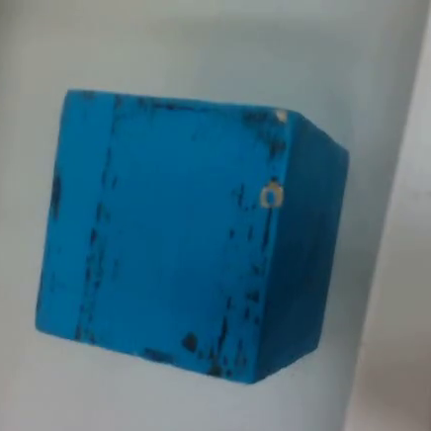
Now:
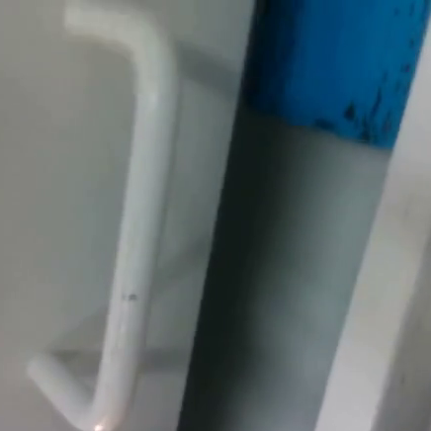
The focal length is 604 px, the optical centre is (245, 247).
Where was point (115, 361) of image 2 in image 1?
out of view
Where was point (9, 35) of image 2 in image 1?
out of view
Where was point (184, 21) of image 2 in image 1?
out of view
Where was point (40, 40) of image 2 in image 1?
out of view
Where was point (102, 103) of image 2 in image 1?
out of view
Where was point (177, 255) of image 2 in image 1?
out of view
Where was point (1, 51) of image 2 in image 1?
out of view
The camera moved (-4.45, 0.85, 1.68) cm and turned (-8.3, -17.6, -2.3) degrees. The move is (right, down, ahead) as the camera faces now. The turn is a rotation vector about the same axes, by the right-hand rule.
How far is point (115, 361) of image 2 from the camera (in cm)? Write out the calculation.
Match in image 1: out of view, so can't triangulate
Depth by eye ≈ 10.0 cm
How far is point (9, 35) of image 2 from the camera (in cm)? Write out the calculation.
Match in image 1: out of view, so can't triangulate
Depth by eye ≈ 9.7 cm
